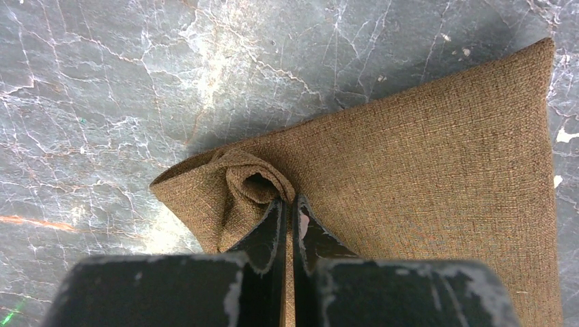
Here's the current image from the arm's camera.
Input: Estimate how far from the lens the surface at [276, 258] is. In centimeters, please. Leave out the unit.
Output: 7.4
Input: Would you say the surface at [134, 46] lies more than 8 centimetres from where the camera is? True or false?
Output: True
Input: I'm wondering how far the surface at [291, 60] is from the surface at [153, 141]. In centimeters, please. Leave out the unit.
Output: 8.2
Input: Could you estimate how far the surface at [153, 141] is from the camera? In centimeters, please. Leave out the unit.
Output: 15.1
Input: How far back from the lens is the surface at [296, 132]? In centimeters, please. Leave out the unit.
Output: 13.7
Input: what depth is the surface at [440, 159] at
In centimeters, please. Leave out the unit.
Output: 13.1
